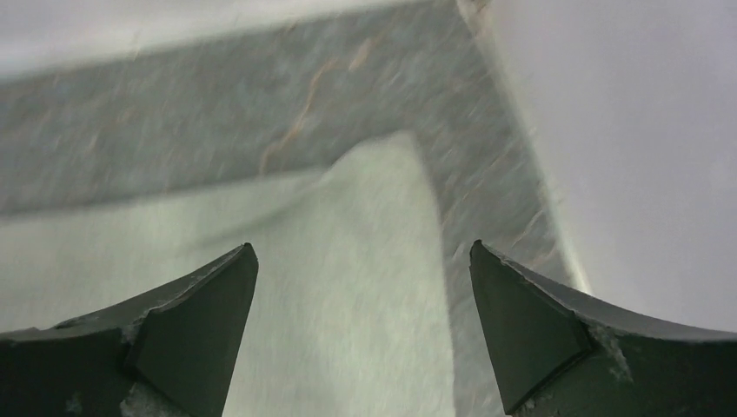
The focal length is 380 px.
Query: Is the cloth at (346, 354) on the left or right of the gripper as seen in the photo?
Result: In the photo, the cloth at (346, 354) is found to the left of the gripper.
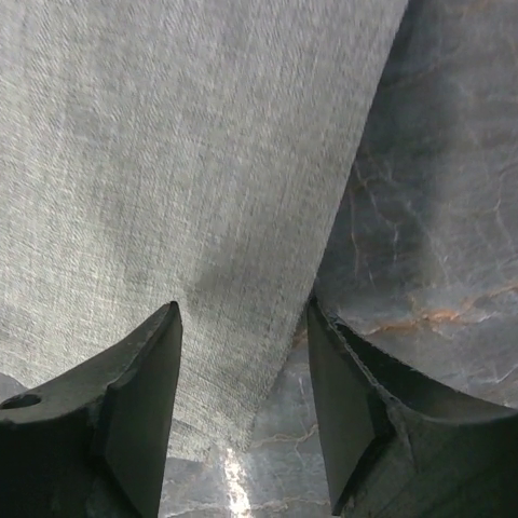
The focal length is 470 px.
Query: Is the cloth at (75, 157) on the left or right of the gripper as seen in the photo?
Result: In the photo, the cloth at (75, 157) is found to the left of the gripper.
